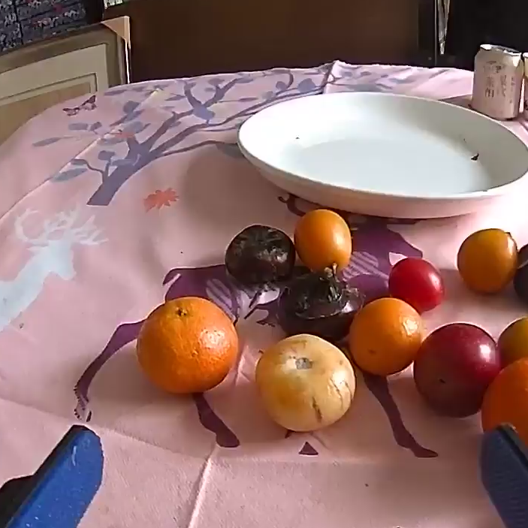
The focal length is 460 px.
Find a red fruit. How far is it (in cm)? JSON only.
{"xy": [457, 365], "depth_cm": 18.0}
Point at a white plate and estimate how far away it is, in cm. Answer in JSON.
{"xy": [386, 155], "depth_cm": 40.0}
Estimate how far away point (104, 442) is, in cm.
19.3
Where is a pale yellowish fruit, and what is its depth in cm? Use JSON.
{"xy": [303, 375], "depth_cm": 18.2}
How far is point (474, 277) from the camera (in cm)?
25.3
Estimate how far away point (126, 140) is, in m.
0.49
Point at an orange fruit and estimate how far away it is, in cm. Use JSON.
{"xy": [185, 338], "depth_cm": 19.4}
